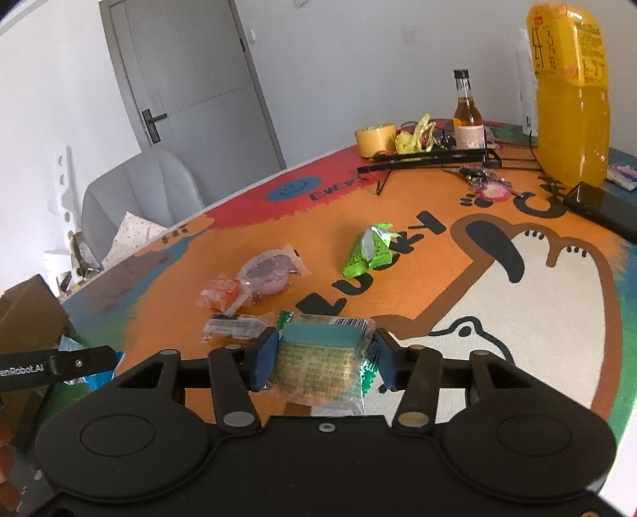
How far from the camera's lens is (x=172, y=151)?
1590 millimetres

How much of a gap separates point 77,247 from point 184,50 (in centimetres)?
135.3

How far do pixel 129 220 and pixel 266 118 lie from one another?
1285 mm

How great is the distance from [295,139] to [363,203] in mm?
1520

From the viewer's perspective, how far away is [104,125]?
4.182 feet

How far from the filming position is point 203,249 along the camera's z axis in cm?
37.7

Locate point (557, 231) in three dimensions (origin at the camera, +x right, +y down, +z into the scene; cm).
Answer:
(22.1, -3.0, 22.3)

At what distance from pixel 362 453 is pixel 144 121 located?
1.980 m

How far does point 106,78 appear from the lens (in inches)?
45.48

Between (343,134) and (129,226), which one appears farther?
(343,134)

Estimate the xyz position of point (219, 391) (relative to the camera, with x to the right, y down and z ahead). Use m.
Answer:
(-0.027, 0.032, 0.066)

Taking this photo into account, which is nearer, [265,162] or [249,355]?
[249,355]

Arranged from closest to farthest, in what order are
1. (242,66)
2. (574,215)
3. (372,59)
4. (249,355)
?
(249,355) → (574,215) → (372,59) → (242,66)

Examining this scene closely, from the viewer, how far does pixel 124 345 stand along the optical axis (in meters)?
0.248

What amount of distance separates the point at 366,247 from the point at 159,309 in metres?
0.227

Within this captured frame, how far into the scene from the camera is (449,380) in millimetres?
85

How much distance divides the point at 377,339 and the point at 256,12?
187.6 cm

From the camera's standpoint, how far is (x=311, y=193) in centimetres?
43.7

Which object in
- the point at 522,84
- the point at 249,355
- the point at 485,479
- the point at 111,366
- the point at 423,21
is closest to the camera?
the point at 485,479

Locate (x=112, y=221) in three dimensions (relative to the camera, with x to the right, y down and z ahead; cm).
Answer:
(-77.7, -14.7, 86.4)

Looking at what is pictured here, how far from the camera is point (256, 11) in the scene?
48.04 inches

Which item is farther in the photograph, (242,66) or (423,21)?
(242,66)

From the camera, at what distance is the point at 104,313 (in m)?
0.314
